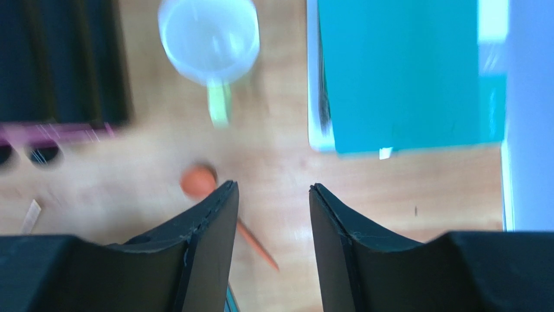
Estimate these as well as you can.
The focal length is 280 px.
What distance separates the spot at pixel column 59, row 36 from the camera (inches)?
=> 9 in or so.
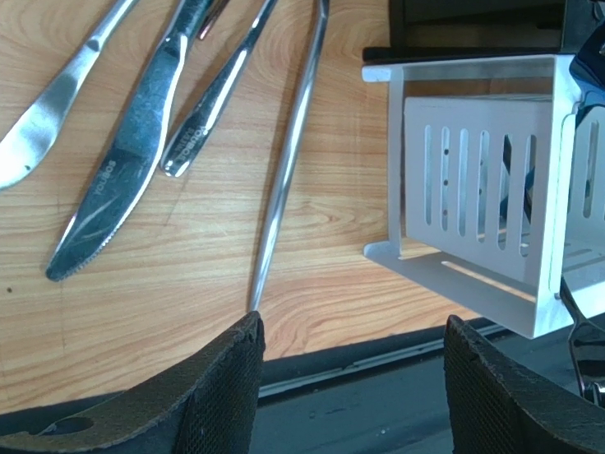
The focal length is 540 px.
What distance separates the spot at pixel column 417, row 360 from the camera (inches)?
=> 14 in or so.
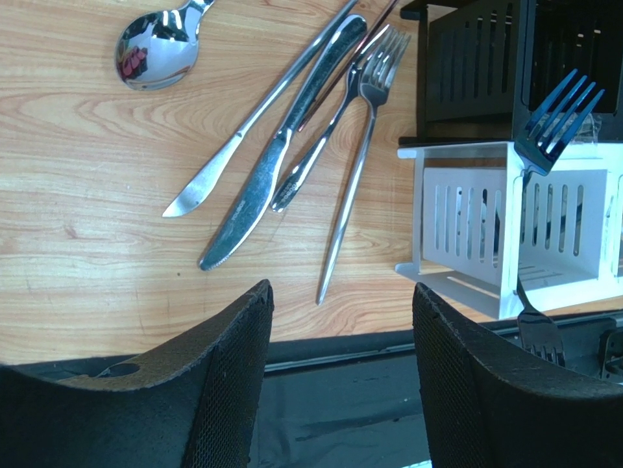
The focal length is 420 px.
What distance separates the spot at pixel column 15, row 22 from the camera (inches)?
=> 10 in or so.
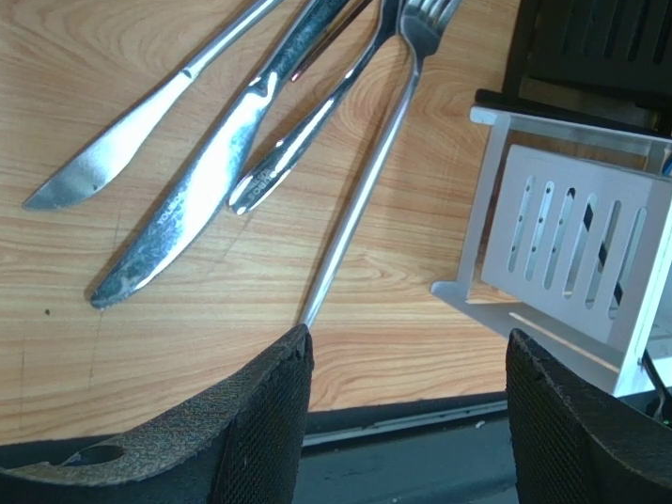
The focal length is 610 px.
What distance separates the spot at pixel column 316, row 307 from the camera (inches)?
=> 12 in or so.
